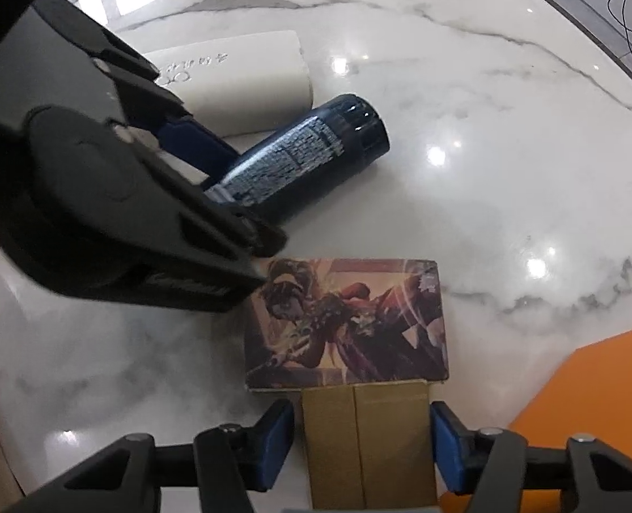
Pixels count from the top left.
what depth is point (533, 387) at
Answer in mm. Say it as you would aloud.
one hundred ninety-two millimetres
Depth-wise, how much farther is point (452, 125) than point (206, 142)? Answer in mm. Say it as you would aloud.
sixty-eight millimetres
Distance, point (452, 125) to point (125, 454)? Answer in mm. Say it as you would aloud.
two hundred forty-nine millimetres
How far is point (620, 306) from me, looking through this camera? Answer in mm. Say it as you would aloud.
two hundred fourteen millimetres
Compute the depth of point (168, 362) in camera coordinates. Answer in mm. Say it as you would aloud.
one hundred eighty-six millimetres
